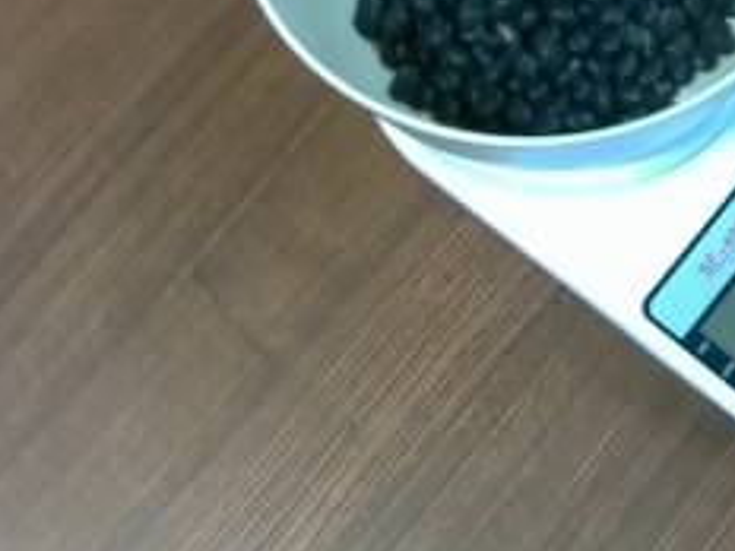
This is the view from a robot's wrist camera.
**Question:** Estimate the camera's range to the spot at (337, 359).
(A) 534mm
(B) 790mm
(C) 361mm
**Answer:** (C) 361mm

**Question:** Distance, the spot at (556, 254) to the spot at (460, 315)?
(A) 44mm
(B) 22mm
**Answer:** (A) 44mm

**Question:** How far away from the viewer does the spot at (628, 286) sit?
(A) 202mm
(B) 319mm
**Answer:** (B) 319mm

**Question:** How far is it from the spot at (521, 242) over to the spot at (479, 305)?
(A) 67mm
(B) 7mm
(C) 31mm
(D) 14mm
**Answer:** (C) 31mm

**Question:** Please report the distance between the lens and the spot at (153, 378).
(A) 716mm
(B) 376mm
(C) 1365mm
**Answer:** (B) 376mm

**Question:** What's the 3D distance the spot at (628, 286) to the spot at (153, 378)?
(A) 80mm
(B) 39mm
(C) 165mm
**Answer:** (C) 165mm

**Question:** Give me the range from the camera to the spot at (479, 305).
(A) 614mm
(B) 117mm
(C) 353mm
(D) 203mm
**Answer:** (C) 353mm

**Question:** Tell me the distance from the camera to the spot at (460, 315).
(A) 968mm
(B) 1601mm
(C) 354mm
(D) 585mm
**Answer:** (C) 354mm

